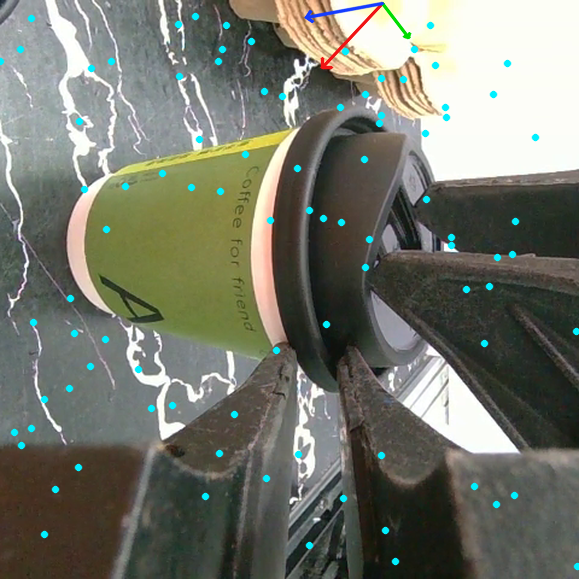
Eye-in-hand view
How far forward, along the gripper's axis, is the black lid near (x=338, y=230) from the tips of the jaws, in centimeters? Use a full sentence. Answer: In the pointing direction, the distance still to close between the jaws and the black lid near (x=338, y=230) is 1.5 centimeters.
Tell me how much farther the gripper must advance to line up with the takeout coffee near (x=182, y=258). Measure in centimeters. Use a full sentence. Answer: The gripper's remaining advance to be level with the takeout coffee near (x=182, y=258) is 2.1 centimeters.
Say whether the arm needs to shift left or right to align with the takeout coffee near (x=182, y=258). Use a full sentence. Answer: Relative to the gripper, the takeout coffee near (x=182, y=258) is on the left.
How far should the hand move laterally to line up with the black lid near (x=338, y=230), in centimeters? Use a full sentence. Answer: For the fingers to line up with the black lid near (x=338, y=230), the hand should shift 0.7 centimeters right.
